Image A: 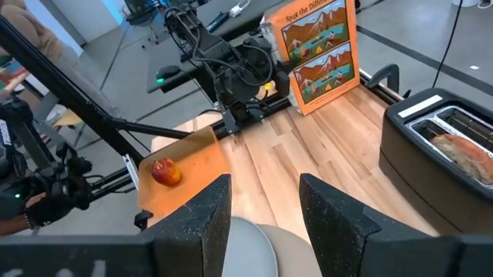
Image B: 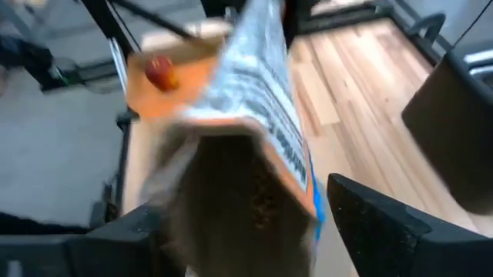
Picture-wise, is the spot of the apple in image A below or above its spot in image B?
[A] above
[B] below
B
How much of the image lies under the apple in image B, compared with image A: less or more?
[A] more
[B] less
A
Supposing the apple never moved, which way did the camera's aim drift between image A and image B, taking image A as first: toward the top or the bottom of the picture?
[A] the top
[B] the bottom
B
